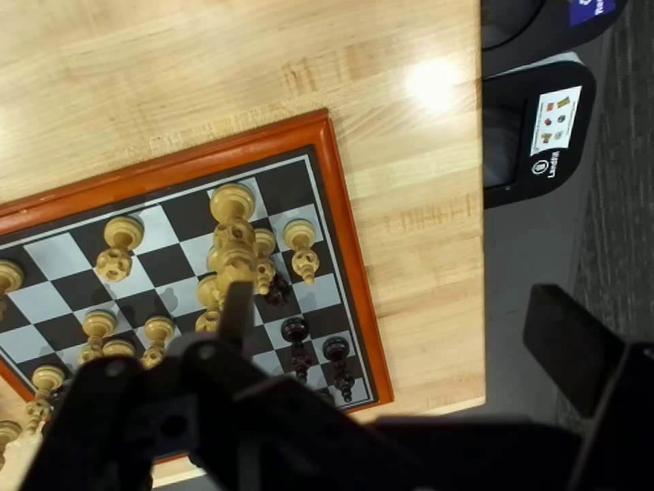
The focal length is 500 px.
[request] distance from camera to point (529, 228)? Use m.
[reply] 1.934
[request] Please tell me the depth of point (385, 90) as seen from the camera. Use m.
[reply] 0.390
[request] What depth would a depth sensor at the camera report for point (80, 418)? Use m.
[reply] 0.088
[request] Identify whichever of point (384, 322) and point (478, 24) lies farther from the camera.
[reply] point (384, 322)
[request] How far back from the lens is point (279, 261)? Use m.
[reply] 0.443
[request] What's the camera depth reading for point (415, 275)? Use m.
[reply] 0.511
